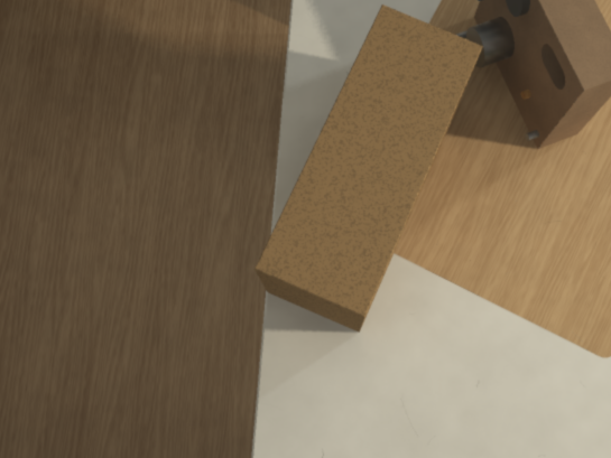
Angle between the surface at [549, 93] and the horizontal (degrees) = 90
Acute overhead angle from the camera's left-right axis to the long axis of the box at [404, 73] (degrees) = 65
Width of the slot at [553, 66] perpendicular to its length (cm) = 2.3
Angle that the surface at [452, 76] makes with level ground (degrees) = 0
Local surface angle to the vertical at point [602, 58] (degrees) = 90
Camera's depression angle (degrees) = 74
